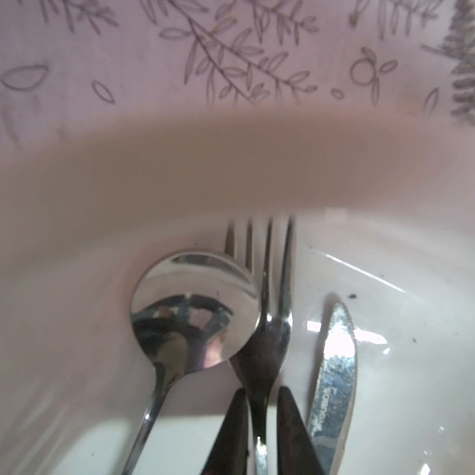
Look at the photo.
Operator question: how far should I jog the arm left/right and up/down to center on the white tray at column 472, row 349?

Right: 8 centimeters, up: 1 centimeter

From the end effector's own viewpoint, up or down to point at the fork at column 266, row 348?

Up

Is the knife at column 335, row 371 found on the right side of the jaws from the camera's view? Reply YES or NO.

YES

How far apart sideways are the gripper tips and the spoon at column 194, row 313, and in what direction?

Left: 2 centimeters

